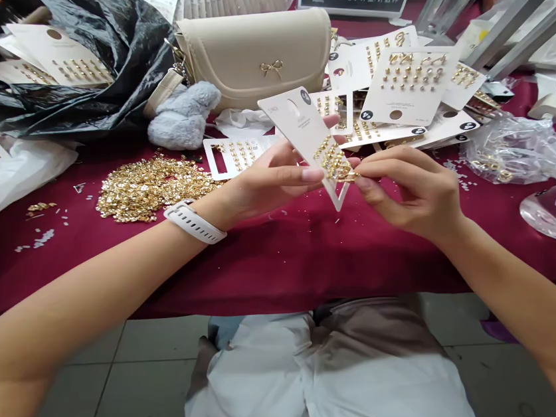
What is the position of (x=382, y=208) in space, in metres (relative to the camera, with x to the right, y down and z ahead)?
(0.075, 0.000, 0.148)

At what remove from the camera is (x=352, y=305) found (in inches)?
13.23

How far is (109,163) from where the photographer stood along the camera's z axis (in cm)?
26.6

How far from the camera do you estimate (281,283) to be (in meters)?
0.196

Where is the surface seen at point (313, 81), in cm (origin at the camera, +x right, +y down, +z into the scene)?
(5.3, -25.0, 30.5)

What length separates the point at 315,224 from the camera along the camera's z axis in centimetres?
23.2

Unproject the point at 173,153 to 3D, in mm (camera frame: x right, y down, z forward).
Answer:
(-138, -98, 283)

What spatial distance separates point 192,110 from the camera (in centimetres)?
25.3

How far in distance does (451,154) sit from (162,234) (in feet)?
1.276

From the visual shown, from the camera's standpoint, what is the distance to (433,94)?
232 millimetres

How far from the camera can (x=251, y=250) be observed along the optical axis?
0.695ft

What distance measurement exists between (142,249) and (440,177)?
0.219 m

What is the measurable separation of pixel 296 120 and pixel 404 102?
0.646ft

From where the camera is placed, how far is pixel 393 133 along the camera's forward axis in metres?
0.256

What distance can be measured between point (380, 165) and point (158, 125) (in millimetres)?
262

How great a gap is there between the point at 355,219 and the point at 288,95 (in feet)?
0.567

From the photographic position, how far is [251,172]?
0.454 feet
